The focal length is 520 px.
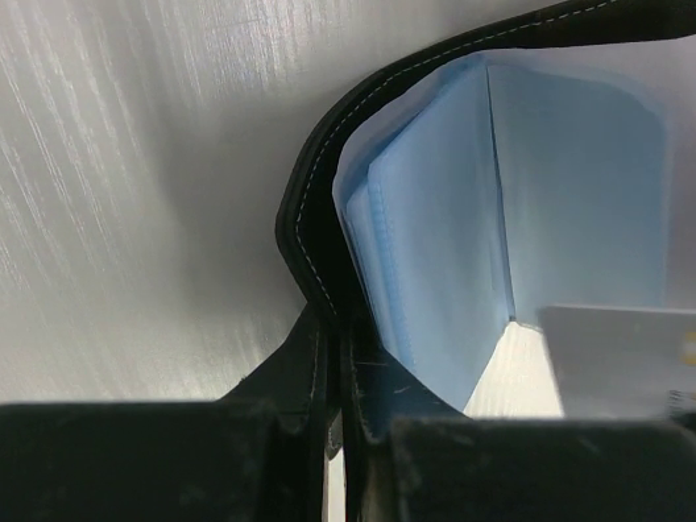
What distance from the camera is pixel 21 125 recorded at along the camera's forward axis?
0.097 metres

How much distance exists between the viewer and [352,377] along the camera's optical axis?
9.0 cm

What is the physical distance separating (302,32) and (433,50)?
1.31 inches

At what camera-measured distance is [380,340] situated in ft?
0.346

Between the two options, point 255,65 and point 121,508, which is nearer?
point 121,508

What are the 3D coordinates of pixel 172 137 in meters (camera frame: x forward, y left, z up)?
(0.110, 0.038, 0.027)

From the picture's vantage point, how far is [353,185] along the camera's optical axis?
9.6cm

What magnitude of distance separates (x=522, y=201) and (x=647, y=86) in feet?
0.124

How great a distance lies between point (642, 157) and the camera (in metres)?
0.117

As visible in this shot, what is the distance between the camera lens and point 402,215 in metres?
0.105

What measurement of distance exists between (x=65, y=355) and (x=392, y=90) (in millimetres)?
100

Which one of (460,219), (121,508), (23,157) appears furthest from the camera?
(460,219)

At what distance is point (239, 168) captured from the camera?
120 mm

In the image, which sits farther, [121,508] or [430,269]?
[430,269]

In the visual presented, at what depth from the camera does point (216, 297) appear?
13.3cm

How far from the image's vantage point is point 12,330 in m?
0.113

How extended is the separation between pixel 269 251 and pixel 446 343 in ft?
0.166

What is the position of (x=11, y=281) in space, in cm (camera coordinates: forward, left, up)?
(10.9, 7.3, -0.4)

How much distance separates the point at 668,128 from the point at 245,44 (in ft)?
0.311

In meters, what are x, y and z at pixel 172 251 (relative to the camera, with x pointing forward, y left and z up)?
(0.122, 0.042, 0.002)

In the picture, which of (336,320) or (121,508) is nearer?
(121,508)

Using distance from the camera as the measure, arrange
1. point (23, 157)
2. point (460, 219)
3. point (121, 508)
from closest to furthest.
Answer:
point (121, 508)
point (23, 157)
point (460, 219)

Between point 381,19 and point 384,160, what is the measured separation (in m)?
0.044
